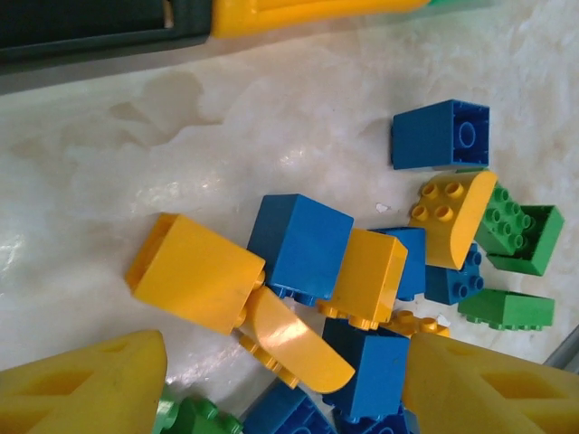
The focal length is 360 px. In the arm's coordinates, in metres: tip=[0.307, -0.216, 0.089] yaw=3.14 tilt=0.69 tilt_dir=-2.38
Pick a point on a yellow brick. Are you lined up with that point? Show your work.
Yellow brick: at (187, 271)
Going straight down, the gripper lands at: (225, 312)
Gap right in the image: about -0.014 m
Gap up in the image: about 0.017 m
Image right, in the arm's axes = (cos(yaw), sin(yaw)) = (cos(3.14), sin(3.14)) = (-1.000, 0.002)
Image up, in the arm's axes = (-sin(yaw), cos(yaw)) = (-0.002, -1.000)
Move = gap right * image right + gap up * image up = -0.014 * (-1.000, 0.002) + 0.017 * (-0.002, -1.000) = (0.014, -0.017) m
New position = tip + move = (0.307, -0.216) + (0.014, -0.017) = (0.321, -0.233) m
Length of the move = sqrt(0.014^2 + (-0.017)^2) = 0.022 m
Lined up (within 0.02 m)? 0.022 >= 0.02, so no
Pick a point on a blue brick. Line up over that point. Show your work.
Blue brick: at (300, 235)
Going straight down, the gripper lands at: (225, 312)
Gap right in the image: about 0.032 m
Gap up in the image: about 0.028 m
Image right, in the arm's axes = (cos(yaw), sin(yaw)) = (cos(3.14), sin(3.14)) = (-1.000, 0.002)
Image up, in the arm's axes = (-sin(yaw), cos(yaw)) = (-0.002, -1.000)
Move = gap right * image right + gap up * image up = 0.032 * (-1.000, 0.002) + 0.028 * (-0.002, -1.000) = (-0.032, -0.028) m
New position = tip + move = (0.307, -0.216) + (-0.032, -0.028) = (0.275, -0.244) m
Length of the move = sqrt((-0.032)^2 + (-0.028)^2) = 0.043 m
Lined up before moving (within 0.02 m)? 0.043 >= 0.02, so no
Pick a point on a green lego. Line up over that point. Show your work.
Green lego: at (505, 309)
Going straight down, the gripper lands at: (225, 312)
Gap right in the image: about 0.185 m
Gap up in the image: about -0.021 m
Image right, in the arm's axes = (cos(yaw), sin(yaw)) = (cos(3.14), sin(3.14)) = (-1.000, 0.002)
Image up, in the arm's axes = (-sin(yaw), cos(yaw)) = (-0.002, -1.000)
Move = gap right * image right + gap up * image up = 0.185 * (-1.000, 0.002) + (-0.021) * (-0.002, -1.000) = (-0.185, 0.021) m
New position = tip + move = (0.307, -0.216) + (-0.185, 0.021) = (0.122, -0.195) m
Length of the move = sqrt((-0.185)^2 + 0.021^2) = 0.186 m
Lined up before moving (within 0.02 m)? 0.186 >= 0.02, so no
